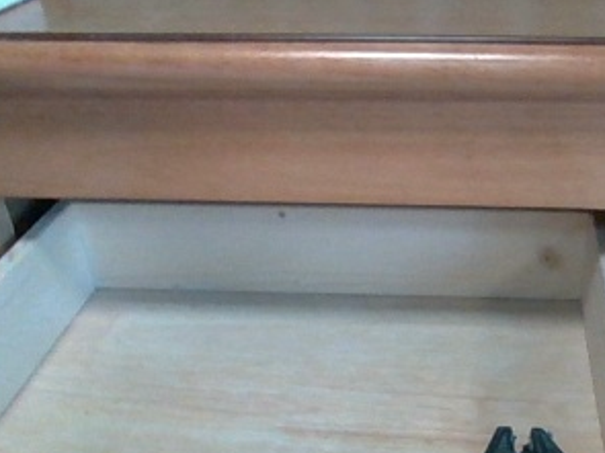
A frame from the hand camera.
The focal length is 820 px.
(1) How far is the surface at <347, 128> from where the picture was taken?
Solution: About 41.9 cm.
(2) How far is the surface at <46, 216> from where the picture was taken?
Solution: About 53.8 cm.
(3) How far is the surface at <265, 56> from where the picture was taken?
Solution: About 40.3 cm.
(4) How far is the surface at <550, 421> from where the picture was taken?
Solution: About 42.7 cm.
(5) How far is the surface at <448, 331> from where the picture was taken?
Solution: About 50.6 cm.
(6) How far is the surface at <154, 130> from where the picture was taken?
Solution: About 44.3 cm.
